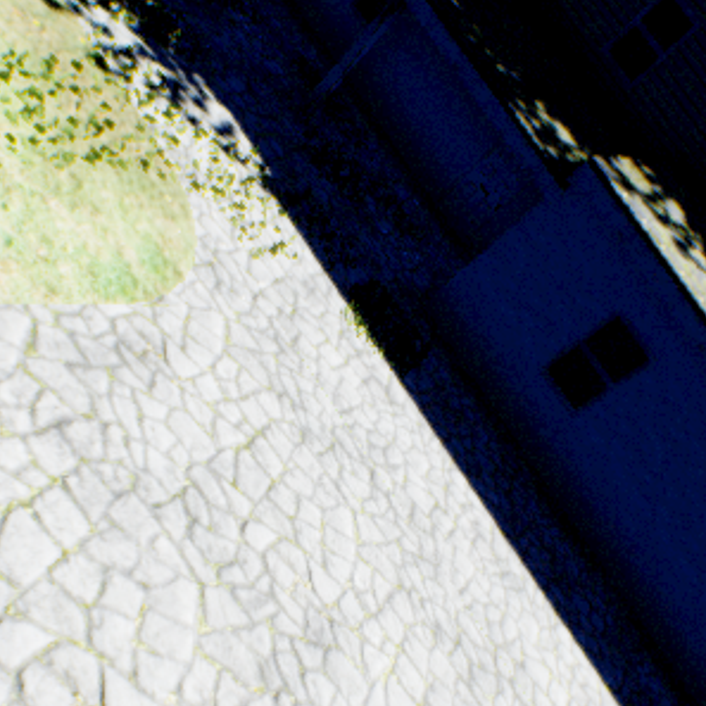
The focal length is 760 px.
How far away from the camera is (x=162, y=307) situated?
25.2 feet

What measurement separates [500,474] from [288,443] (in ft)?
15.7

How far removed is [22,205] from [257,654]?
4473 millimetres

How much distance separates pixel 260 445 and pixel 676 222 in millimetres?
9108

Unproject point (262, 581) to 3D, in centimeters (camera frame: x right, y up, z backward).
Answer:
(-76, -192, -613)

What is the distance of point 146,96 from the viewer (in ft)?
34.6

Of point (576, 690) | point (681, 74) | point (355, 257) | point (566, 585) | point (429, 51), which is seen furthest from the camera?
point (429, 51)

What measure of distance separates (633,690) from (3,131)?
10251mm

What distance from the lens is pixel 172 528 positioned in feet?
19.0

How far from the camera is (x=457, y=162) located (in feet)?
60.9

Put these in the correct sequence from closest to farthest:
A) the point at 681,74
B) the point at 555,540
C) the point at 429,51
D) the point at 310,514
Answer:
the point at 310,514 → the point at 555,540 → the point at 681,74 → the point at 429,51

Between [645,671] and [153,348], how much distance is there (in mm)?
8774

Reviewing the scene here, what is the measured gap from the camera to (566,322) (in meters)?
12.5

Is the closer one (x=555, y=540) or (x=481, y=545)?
(x=481, y=545)

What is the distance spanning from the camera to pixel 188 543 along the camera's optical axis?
5.81m

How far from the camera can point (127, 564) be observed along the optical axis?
5235mm

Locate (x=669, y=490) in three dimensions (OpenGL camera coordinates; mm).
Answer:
(5002, -2218, -11827)

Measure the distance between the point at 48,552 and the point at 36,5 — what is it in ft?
24.4

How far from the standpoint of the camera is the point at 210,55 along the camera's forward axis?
13372 millimetres

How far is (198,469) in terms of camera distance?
648 cm

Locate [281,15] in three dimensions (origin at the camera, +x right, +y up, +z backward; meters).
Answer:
(-1.58, 7.21, -18.63)

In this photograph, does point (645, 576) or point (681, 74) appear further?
point (681, 74)

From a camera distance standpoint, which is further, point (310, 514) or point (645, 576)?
point (645, 576)
